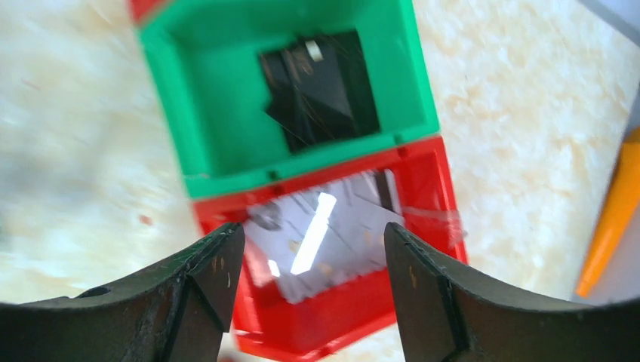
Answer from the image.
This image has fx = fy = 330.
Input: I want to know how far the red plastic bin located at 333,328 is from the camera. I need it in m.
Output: Around 0.231 meters.
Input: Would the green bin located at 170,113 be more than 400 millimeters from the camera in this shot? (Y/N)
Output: N.
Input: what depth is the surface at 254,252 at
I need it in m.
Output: Around 0.269 meters.
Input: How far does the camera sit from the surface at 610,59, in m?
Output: Around 0.389 meters.
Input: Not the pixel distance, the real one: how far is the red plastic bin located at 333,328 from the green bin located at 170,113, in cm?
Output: Around 18.8 centimeters.
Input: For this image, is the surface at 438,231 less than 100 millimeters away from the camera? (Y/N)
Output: N.
